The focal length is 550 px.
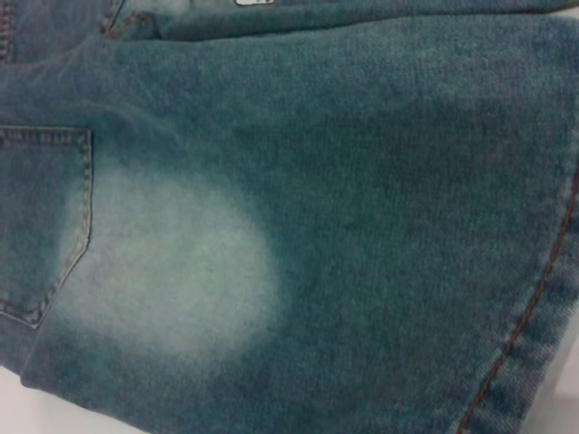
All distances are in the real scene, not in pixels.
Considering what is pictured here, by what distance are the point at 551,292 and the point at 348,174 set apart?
0.087 m

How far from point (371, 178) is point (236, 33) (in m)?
0.104

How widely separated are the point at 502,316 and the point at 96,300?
0.201 m

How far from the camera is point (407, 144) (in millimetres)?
210

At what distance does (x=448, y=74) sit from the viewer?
7.80 inches

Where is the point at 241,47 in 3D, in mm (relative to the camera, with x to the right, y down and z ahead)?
(-24, -74, 240)

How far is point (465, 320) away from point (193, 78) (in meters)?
0.155

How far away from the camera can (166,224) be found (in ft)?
0.897

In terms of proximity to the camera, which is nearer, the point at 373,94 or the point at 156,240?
the point at 373,94

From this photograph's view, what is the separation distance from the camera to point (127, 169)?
0.289 meters

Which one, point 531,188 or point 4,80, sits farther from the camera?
point 4,80

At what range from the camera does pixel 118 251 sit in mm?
287

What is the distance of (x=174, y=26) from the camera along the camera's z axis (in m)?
0.282

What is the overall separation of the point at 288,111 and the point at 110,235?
0.407 feet

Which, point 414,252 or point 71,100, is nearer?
point 414,252

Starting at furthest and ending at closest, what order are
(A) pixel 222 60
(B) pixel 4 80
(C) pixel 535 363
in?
1. (B) pixel 4 80
2. (A) pixel 222 60
3. (C) pixel 535 363

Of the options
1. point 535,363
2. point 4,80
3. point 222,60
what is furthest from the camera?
point 4,80

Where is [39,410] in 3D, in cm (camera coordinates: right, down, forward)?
(-14.1, 10.6, 30.5)

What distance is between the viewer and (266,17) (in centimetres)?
25.7

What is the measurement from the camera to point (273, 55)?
0.231 meters

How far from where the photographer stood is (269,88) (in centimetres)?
23.2

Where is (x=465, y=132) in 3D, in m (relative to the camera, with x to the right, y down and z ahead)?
(0.061, -0.031, 0.198)
